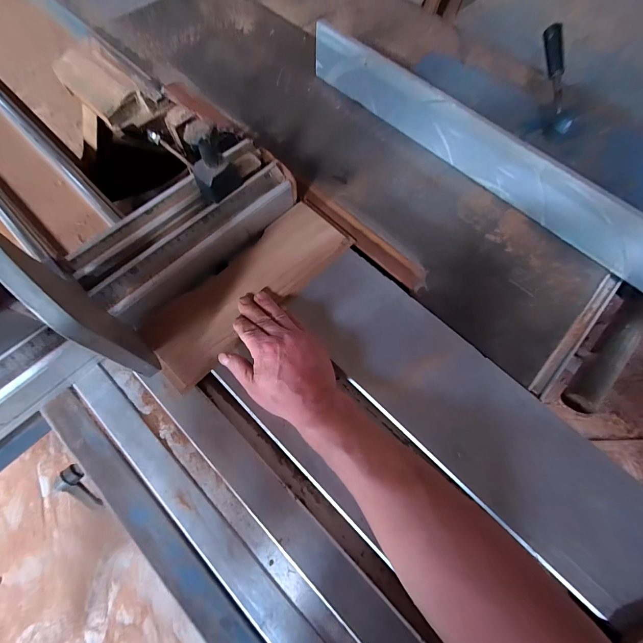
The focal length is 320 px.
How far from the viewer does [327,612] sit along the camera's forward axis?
295 mm

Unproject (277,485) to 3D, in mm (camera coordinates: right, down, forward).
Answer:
(-47, 174, 336)

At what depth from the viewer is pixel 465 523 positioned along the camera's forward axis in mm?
214

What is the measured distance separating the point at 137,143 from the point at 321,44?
0.395 m

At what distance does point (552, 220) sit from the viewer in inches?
17.93

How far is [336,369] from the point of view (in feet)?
1.301

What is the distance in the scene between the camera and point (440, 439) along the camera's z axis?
0.353 m

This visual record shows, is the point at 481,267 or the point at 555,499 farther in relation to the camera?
the point at 481,267

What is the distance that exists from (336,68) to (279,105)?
0.112 meters

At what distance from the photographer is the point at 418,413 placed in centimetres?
36.4

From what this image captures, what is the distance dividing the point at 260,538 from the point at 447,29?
0.904 metres

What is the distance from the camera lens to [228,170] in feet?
1.288

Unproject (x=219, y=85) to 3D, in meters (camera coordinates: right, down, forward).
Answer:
(-0.180, -0.416, 0.556)

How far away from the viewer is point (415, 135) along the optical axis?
516 mm

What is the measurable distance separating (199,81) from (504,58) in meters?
0.555

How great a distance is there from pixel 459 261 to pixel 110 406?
478mm

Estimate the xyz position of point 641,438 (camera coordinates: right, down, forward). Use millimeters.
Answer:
(1224, 448, 1207)

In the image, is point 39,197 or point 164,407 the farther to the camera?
point 39,197

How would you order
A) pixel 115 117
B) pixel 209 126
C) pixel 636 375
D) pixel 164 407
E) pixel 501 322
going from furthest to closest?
1. pixel 636 375
2. pixel 115 117
3. pixel 501 322
4. pixel 164 407
5. pixel 209 126

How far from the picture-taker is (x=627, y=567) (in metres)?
0.322

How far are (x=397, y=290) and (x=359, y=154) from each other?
0.244 meters

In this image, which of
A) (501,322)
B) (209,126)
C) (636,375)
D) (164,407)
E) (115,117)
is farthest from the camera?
(636,375)
